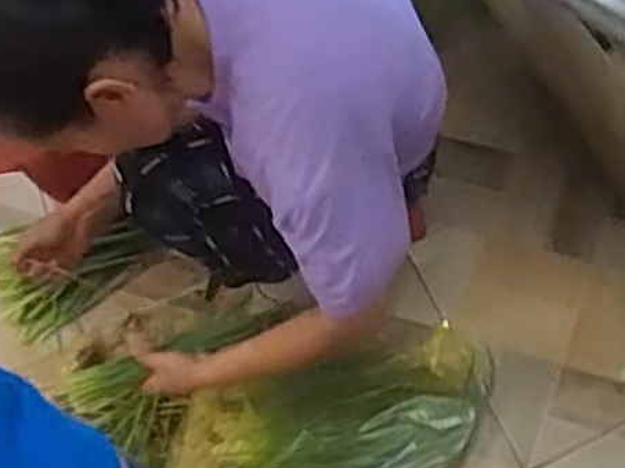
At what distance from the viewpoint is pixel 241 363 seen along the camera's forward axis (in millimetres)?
1126

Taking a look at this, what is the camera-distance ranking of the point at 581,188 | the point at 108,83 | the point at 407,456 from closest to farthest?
the point at 108,83
the point at 407,456
the point at 581,188

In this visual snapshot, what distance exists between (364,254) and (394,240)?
38 millimetres

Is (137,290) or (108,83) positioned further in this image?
(137,290)

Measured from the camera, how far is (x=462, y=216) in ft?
4.61

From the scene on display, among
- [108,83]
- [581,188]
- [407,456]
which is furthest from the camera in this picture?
[581,188]

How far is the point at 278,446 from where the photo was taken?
125.1 cm

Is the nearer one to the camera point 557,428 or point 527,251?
point 557,428

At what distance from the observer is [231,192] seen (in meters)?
1.11

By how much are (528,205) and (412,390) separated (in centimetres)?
35.2

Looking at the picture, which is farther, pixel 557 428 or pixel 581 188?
pixel 581 188

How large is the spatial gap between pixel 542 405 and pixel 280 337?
16.14 inches

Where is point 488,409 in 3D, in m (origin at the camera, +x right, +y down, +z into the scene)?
(0.244, 0.245, 1.250)

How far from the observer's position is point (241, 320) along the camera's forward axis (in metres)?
1.44

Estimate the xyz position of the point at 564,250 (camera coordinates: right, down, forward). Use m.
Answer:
(0.385, 0.025, 1.362)

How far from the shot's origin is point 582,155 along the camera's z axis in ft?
4.46

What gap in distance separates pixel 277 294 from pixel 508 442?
1.351 ft

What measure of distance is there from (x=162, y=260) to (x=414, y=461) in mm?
508

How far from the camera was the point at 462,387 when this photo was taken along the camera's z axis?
49.44 inches

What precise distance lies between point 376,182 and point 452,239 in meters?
0.43

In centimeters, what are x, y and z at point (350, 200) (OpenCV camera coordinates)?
(4.3, -3.6, 101.2)

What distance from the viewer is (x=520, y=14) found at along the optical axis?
1.32 meters

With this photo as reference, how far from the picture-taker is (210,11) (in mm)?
1005
